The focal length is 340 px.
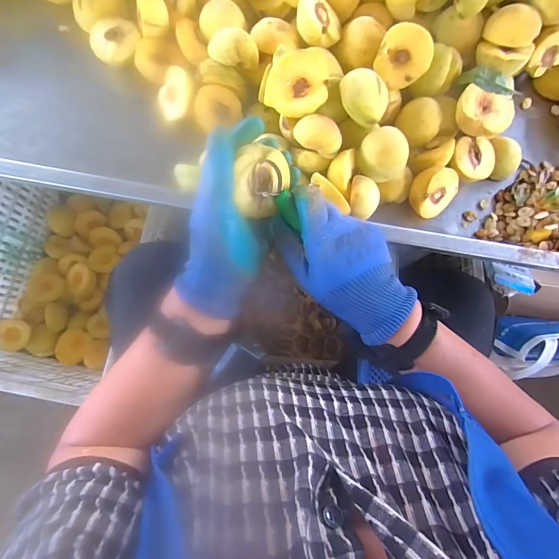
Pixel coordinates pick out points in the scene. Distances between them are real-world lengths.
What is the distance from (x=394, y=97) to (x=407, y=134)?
0.054 m

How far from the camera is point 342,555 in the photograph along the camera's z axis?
18.3 cm

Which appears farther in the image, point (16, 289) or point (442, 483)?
point (16, 289)

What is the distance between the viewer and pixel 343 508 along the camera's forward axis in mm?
204

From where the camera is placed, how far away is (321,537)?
18.8 cm

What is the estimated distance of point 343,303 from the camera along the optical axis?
12.74 inches

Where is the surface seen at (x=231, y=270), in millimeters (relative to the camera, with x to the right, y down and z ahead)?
(-43, -7, 306)

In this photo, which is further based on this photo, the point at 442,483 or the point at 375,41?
the point at 375,41

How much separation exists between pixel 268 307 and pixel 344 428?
356mm

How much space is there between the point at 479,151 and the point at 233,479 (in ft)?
1.649

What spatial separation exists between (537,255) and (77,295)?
0.871 meters

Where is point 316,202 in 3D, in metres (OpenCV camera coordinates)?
(0.033, -0.068, 0.308)

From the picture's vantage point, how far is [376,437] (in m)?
0.257

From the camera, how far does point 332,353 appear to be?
0.592m

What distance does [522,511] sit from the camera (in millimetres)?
207

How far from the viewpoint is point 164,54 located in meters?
0.490

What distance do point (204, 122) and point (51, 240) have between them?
59.9cm

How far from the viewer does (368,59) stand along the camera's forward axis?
48.0cm

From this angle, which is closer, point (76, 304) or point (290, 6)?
point (290, 6)

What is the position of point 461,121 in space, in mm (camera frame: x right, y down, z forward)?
(248, -214, 475)

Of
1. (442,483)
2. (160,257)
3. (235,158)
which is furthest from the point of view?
(160,257)

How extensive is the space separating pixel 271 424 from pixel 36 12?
69.6 cm

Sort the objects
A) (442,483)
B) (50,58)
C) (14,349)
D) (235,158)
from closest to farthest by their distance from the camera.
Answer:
1. (442,483)
2. (235,158)
3. (50,58)
4. (14,349)
